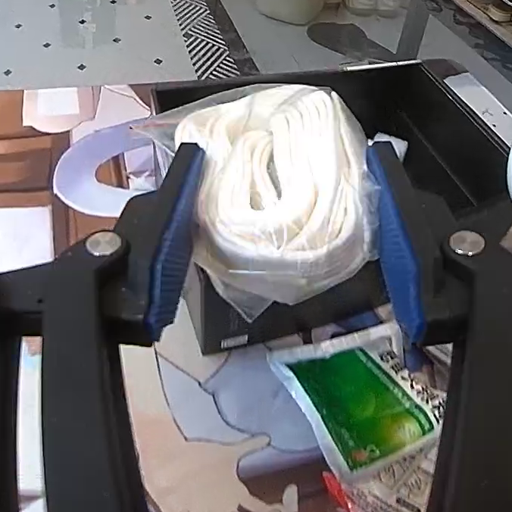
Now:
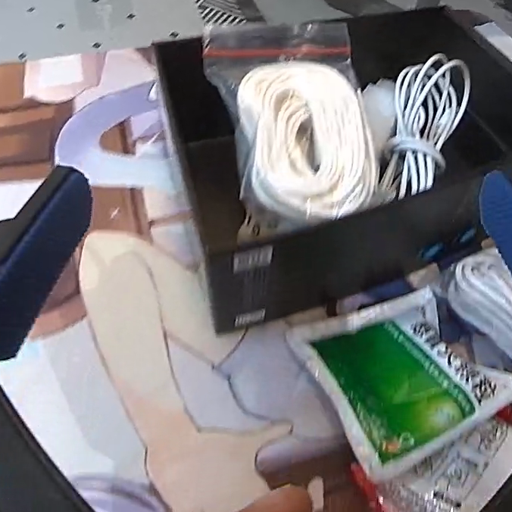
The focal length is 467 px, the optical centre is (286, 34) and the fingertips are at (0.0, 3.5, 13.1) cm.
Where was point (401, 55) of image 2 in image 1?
[378, 96]
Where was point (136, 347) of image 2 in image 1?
[130, 363]
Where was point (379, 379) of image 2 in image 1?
[349, 399]
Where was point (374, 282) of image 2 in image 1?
[346, 314]
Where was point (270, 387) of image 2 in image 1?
[251, 403]
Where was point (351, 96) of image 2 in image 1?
[332, 135]
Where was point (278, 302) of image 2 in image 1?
[259, 328]
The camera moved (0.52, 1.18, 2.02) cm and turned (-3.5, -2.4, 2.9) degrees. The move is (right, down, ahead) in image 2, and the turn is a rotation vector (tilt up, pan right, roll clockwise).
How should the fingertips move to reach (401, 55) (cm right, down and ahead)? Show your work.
In image 1: (378, 96)
Lens distortion: small
Without the rotation = (378, 96) rotated by (3.5, 2.4, -2.9) degrees = (400, 62)
Shift in y = 62 − 55 = 7 px, too small to triangulate
Depth ≈ 27.7 cm
Right of the camera ≈ 7.0 cm
Down from the camera ≈ 1.3 cm
Offset = (right, down, depth) − fingertips = (7.0, 1.3, 27.7) − (0.0, 3.5, 13.1) = (7.0, -2.2, 14.6) cm
Between the fingers? no
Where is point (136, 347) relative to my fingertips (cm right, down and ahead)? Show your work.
In image 1: (130, 363)
Lens distortion: too large to triangulate
Depth ≈ 15.5 cm
Right of the camera ≈ -6.3 cm
Down from the camera ≈ 13.1 cm
Offset = (right, down, depth) − fingertips = (-6.3, 13.1, 15.5) − (0.0, 3.5, 13.1) = (-6.3, 9.6, 2.4) cm
Between the fingers? no
